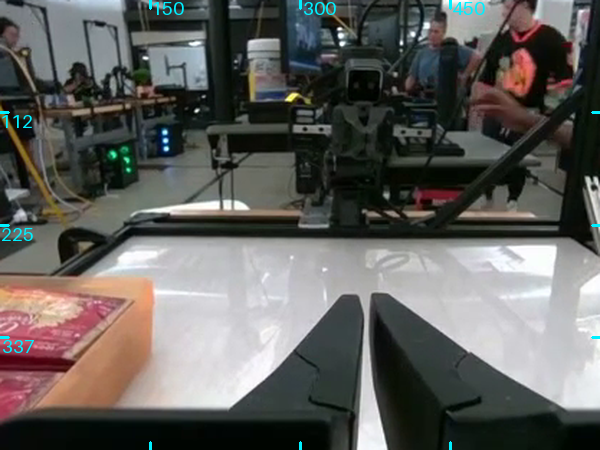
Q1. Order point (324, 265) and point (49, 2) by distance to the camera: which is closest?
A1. point (324, 265)

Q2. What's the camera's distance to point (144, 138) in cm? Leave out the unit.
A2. 554.2

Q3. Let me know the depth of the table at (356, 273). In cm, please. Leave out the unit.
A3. 61.4

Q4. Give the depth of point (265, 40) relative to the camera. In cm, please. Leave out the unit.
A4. 129.8

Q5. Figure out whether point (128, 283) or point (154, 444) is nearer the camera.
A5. point (154, 444)

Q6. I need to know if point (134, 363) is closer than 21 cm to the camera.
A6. No

